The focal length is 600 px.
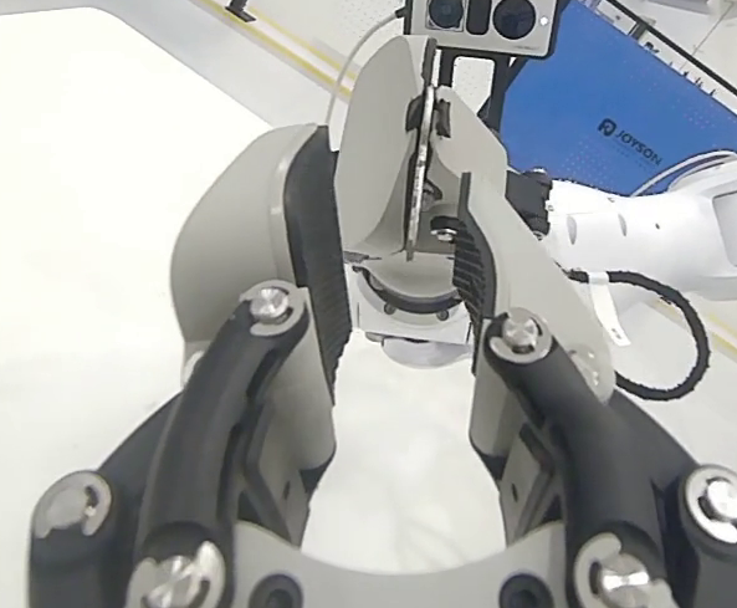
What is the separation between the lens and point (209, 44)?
2571 mm

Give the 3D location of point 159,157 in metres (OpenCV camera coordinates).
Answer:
(-0.187, -0.130, 0.528)

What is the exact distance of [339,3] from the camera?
2914mm

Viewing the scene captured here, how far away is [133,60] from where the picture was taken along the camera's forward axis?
618 millimetres

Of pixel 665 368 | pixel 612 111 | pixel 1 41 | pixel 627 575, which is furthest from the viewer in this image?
pixel 612 111

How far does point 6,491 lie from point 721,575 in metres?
0.302

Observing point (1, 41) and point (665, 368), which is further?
point (665, 368)

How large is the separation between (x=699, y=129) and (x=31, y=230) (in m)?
3.393

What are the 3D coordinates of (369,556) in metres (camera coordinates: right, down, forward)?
(0.002, 0.144, 0.373)

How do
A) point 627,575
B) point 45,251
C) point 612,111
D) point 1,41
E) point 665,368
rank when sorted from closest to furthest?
point 627,575
point 45,251
point 1,41
point 665,368
point 612,111

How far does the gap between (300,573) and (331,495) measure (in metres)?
0.327

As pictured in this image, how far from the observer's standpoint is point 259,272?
0.334 feet

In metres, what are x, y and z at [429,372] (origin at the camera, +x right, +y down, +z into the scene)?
(0.054, 0.058, 0.533)

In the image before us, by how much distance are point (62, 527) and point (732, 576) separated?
7.5 centimetres

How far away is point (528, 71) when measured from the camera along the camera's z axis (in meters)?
2.982

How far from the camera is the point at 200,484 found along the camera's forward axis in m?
0.072

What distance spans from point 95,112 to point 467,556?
46.4 centimetres

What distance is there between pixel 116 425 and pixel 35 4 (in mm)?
2236

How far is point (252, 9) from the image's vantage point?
301.8 cm

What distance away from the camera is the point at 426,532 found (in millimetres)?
410

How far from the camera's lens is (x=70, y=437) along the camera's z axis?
32.0 centimetres

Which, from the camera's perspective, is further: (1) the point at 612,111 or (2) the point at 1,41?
(1) the point at 612,111

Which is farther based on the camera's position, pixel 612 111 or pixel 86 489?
pixel 612 111
